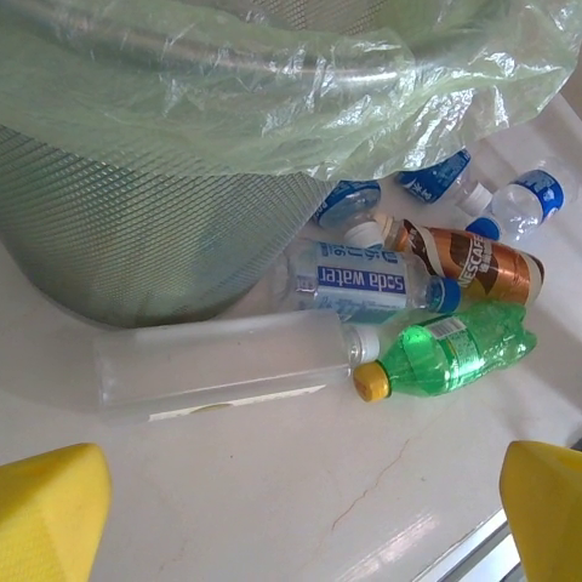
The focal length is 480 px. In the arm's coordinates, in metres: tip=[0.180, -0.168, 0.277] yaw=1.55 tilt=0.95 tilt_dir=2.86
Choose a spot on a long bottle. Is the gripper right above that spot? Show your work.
Long bottle: pixel (223, 370)
Spot straight below the gripper: (174, 506)
Error right in the image ≈ 0.020 m
Error up in the image ≈ 0.085 m
Image right, in the arm's axes = (cos(yaw), sin(yaw)) = (cos(1.55), sin(1.55)) = (0.021, 1.000)
Image up, in the arm's axes = (-sin(yaw), cos(yaw)) = (-1.000, 0.021)
Move = error right × image right + error up × image up = 0.020 × (0.021, 1.000) + 0.085 × (-1.000, 0.021) = (-0.085, 0.022) m
New position = tip + move = (0.180, -0.168) + (-0.085, 0.022) = (0.095, -0.146) m
Length of the move = √((-0.085)² + 0.022²) = 0.088 m
Lined up (within 0.02 m)? 0.088 ≥ 0.02, so no
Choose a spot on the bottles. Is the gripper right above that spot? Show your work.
Bottles: pixel (363, 287)
Spot straight below the gripper: (174, 506)
Error right in the image ≈ 0.121 m
Error up in the image ≈ 0.154 m
Image right, in the arm's axes = (cos(yaw), sin(yaw)) = (cos(1.55), sin(1.55)) = (0.021, 1.000)
Image up, in the arm's axes = (-sin(yaw), cos(yaw)) = (-1.000, 0.021)
Move = error right × image right + error up × image up = 0.121 × (0.021, 1.000) + 0.154 × (-1.000, 0.021) = (-0.151, 0.124) m
New position = tip + move = (0.180, -0.168) + (-0.151, 0.124) = (0.029, -0.044) m
Length of the move = √((-0.151)² + 0.124²) = 0.195 m
Lined up (within 0.02 m)? 0.195 ≥ 0.02, so no
